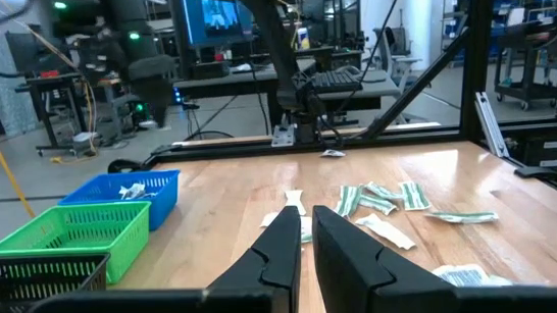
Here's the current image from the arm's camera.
point (499, 66) or point (475, 118) in front: Point (475, 118).
nearest to cam (point (234, 5)|point (285, 157)): Point (285, 157).
point (234, 5) to point (285, 157) dist: 92 centimeters.
shallower of point (468, 189) and point (417, 126): Point (468, 189).
